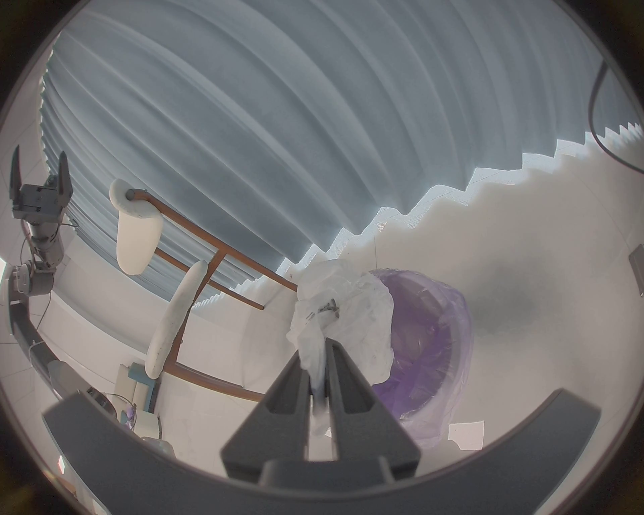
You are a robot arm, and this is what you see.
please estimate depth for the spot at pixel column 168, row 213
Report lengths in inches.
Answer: 16.0in
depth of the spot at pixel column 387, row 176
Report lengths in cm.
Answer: 47.3cm
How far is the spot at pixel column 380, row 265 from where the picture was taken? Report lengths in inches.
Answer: 22.7in
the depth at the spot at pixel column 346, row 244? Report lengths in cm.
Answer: 76.4cm
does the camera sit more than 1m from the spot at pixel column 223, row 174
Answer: no
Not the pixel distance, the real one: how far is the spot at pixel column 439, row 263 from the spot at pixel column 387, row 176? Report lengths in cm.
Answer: 29.5cm
